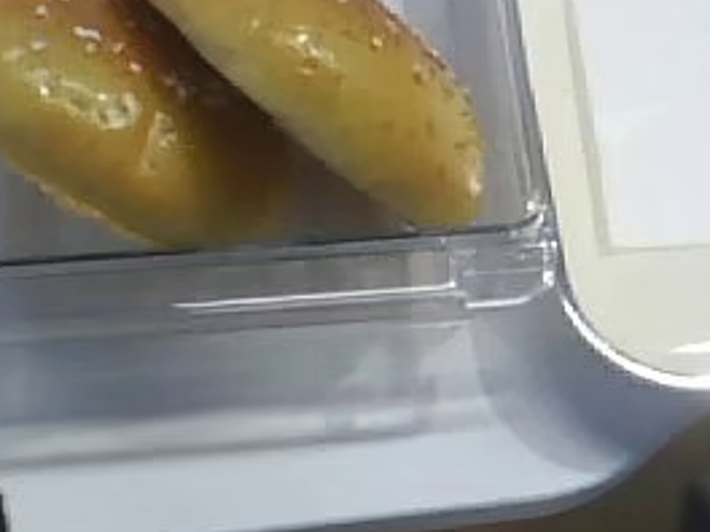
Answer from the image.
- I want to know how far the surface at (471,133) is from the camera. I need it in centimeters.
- ~27.9 centimetres
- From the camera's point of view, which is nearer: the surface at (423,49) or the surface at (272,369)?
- the surface at (423,49)
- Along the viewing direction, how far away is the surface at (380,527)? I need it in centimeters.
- ~31.2 centimetres
